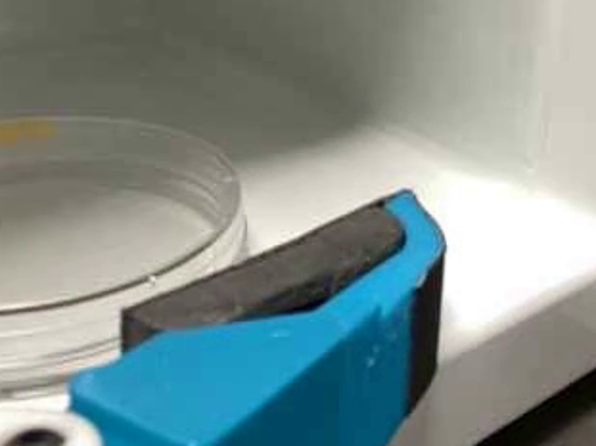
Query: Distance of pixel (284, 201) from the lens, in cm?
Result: 23.6 cm
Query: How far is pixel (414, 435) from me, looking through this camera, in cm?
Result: 18.5 cm
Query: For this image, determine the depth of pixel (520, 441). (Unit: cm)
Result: 21.6 cm
